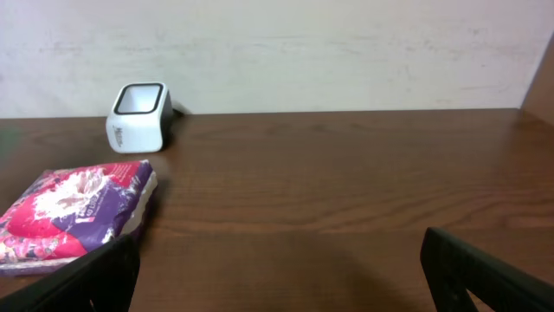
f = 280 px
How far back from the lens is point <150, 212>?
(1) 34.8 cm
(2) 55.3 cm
(1) 34.8 cm
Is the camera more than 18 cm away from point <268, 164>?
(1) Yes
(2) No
(1) Yes
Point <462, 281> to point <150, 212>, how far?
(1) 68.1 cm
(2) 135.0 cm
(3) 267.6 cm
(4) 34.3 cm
(4) 34.3 cm
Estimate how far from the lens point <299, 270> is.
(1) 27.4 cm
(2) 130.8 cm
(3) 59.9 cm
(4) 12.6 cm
(1) 27.4 cm
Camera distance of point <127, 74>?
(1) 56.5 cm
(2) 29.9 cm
(1) 56.5 cm
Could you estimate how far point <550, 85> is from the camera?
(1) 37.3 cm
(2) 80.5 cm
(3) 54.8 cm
(3) 54.8 cm
